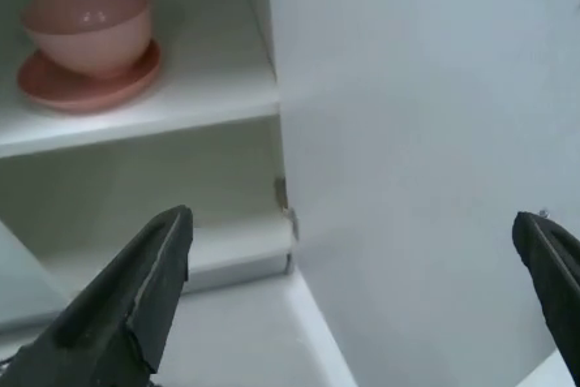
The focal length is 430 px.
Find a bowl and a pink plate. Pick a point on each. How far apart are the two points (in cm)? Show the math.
Bowl: at (89, 33), depth ≈ 47.0 cm
Pink plate: at (69, 91), depth ≈ 50.0 cm
Gap in the image plane ≈ 6.8 cm
Depth gap = 50.0 - 47.0 = 3.0 cm
Distance = √(gap in the image plane² + depth gap²) = √(6.8² + 3.0²) = 7.4 cm
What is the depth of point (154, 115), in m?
0.498
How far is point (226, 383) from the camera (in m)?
0.713
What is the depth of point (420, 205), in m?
0.296
